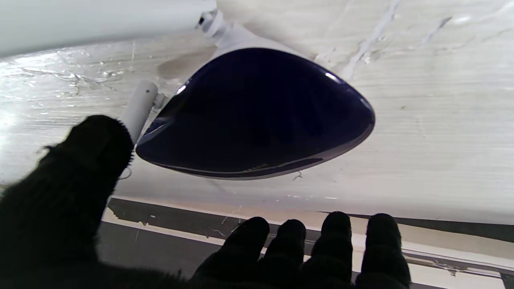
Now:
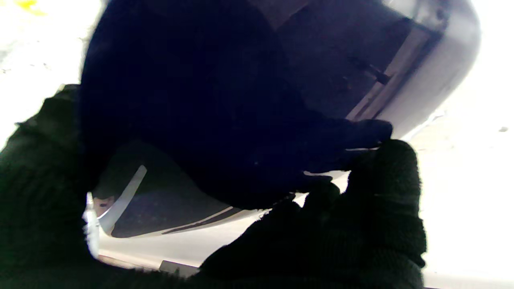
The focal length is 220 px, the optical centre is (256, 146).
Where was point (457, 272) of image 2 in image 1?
[346, 197]
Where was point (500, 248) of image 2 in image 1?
[367, 174]
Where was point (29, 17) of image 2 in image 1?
out of view
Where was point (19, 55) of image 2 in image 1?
out of view
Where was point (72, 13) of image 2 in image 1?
out of view
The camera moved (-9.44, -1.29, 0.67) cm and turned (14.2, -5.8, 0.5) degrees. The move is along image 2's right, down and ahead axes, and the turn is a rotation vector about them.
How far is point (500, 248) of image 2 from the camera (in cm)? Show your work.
Same point in image 1: (367, 174)
Lens distortion: too large to triangulate
Estimated depth ≈ 21.5 cm
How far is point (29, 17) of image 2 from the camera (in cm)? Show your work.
Same point in image 1: out of view, so can't triangulate
Estimated depth ≈ 11.4 cm
